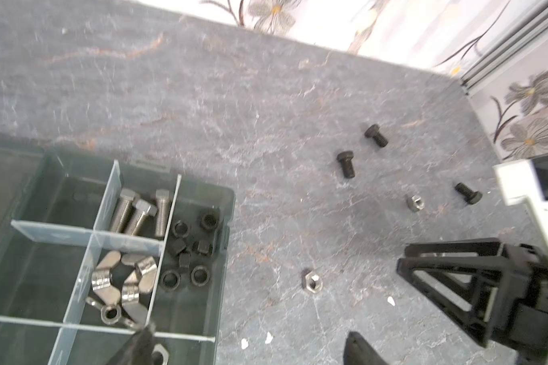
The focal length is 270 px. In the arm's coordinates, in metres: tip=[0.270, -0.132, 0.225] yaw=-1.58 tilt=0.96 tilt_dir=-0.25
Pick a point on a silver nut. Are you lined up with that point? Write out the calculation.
Silver nut: pixel (160, 355)
Going straight down, the gripper lands at: (185, 336)
Error right in the image ~ -0.017 m
Error up in the image ~ -0.015 m
Image right, in the arm's axes = (cos(yaw), sin(yaw)) = (cos(-1.58), sin(-1.58)) = (-0.009, -1.000)
Image up, in the arm's axes = (-sin(yaw), cos(yaw)) = (1.000, -0.009)
Move = error right * image right + error up * image up = -0.017 * (-0.009, -1.000) + (-0.015) * (1.000, -0.009) = (-0.015, 0.017) m
New position = tip + move = (0.270, -0.132) + (-0.015, 0.017) = (0.255, -0.115) m
Distance to move = sqrt((-0.015)**2 + 0.017**2) = 0.023 m
Lined up (within 0.02 m)? 0.023 >= 0.02, so no
